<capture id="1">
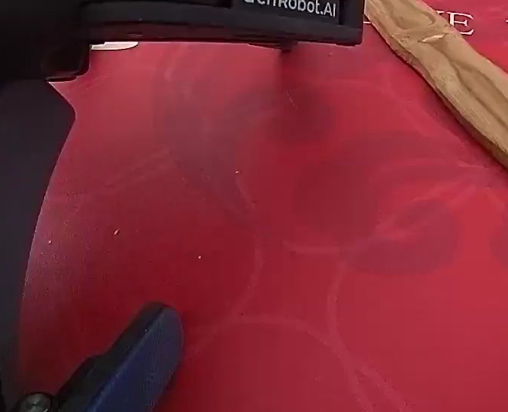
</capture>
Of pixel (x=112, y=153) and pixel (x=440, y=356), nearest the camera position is pixel (x=440, y=356).
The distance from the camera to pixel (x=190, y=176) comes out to 15.8 centimetres.
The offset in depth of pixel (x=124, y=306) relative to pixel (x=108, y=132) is -4.7 centimetres.
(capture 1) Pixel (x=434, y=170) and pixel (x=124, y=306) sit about 10.5 centimetres from each other.
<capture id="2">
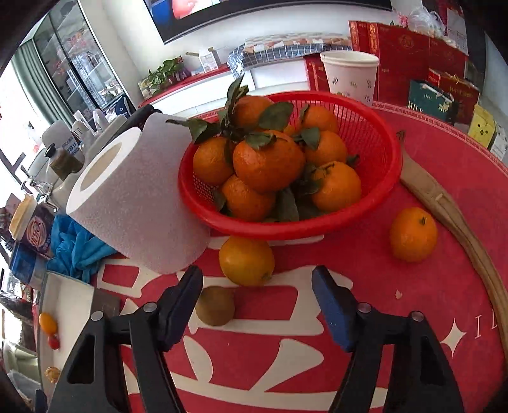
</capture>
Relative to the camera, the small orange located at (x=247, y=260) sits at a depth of 11.2 centimetres.
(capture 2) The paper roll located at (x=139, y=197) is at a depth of 10.0 centimetres.
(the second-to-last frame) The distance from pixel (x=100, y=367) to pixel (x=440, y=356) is 8.1 centimetres.
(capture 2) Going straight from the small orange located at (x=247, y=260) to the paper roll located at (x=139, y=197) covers 7.4 centimetres.
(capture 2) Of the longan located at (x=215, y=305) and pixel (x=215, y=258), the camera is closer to the longan located at (x=215, y=305).
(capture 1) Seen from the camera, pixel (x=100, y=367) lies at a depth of 9.2 centimetres.
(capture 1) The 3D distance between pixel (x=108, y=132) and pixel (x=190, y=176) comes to 4.8 centimetres.
